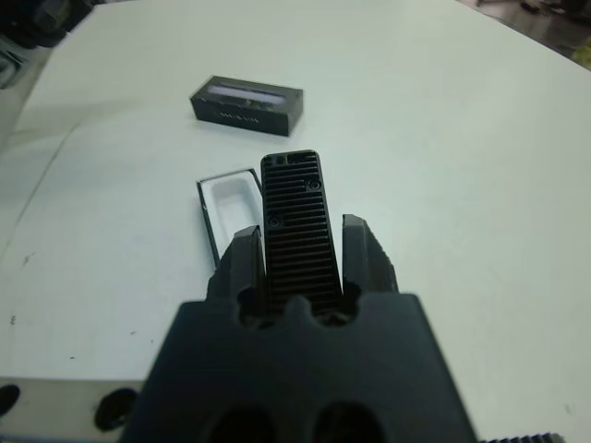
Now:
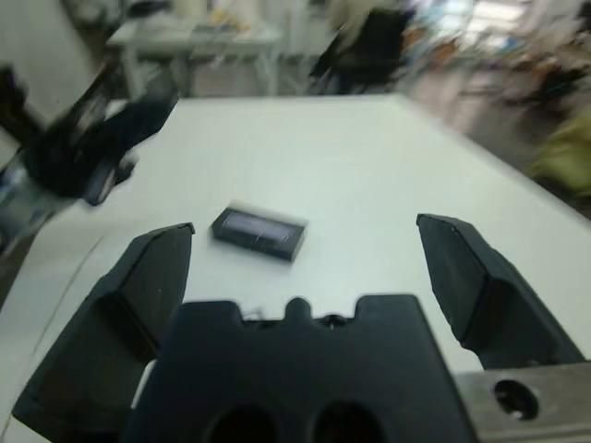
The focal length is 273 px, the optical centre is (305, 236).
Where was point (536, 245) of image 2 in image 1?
[569, 109]
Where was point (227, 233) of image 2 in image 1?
[213, 98]
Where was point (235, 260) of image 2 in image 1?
[225, 132]
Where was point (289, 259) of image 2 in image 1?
[286, 128]
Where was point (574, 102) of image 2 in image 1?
out of view
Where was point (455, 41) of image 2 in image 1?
out of view
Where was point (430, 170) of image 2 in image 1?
[450, 40]
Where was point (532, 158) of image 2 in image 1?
hidden
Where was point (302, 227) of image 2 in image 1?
[298, 91]
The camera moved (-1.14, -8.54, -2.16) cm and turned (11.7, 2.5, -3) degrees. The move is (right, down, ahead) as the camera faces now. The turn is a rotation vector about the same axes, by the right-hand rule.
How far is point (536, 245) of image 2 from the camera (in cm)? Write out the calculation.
In image 1: (569, 109)
Lens distortion: too large to triangulate
Depth ≈ 40.0 cm
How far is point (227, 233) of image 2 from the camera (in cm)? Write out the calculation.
In image 1: (213, 98)
Lens distortion: small
Without the rotation = (213, 98) rotated by (-11.7, -2.5, 3) degrees = (213, 156)
Parallax in y = 156 − 233 = -77 px
Pixels from centre = 156 − 236 = -80 px
Depth = (focal length × move down − pixels from centre × move ahead) / parallax = (273 × (-8.54) − (-80) × (-2.16)) / (-77) = (-2331.42 − 172.8) / (-77) = -2504.22 / (-77) = 32.5 cm
